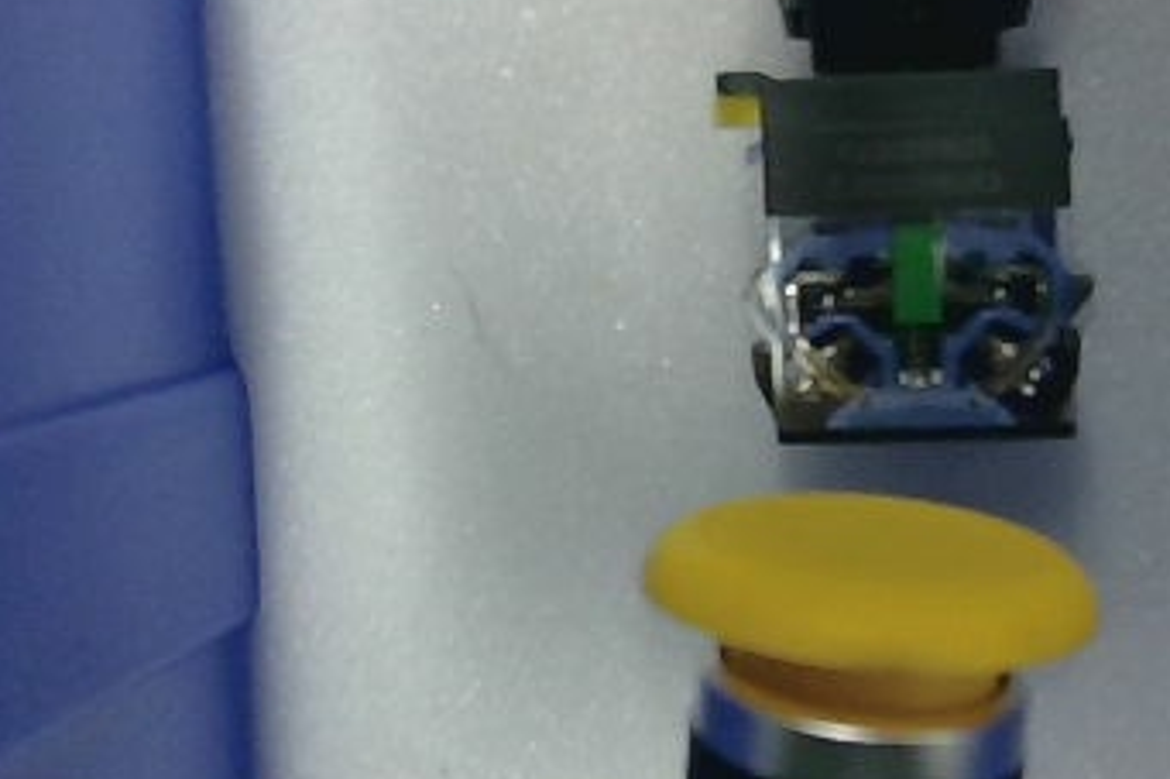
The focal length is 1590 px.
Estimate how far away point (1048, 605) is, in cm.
14.3
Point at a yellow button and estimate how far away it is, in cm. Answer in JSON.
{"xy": [856, 585], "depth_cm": 14.4}
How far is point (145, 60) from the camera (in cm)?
18.8
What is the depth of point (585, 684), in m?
0.207
